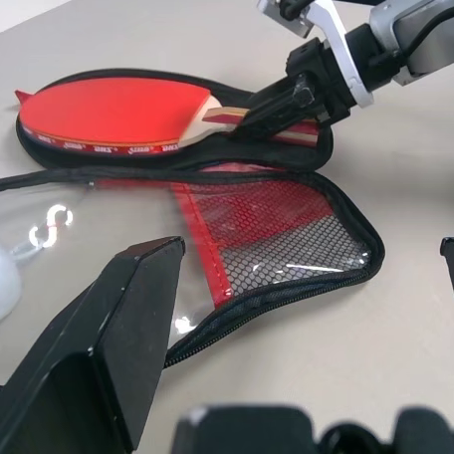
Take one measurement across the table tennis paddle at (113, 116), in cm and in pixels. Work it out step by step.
True size: about 18.2 cm
Edge pixels: (20, 121), (246, 111)
Size in the image = sqrt((246 - 20)^2 + (121 - 111)^2) = 226 px
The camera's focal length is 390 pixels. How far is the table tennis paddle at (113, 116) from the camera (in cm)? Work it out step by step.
Depth = focal length * true size / size in the image = 390 * 18.2 / 226 = 31.4 cm
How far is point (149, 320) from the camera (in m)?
0.08
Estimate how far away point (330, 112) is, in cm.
29.6
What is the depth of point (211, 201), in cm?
27.3
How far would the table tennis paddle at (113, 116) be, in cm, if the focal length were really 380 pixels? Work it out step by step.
Depth = focal length * true size / size in the image = 380 * 18.2 / 226 = 30.6 cm
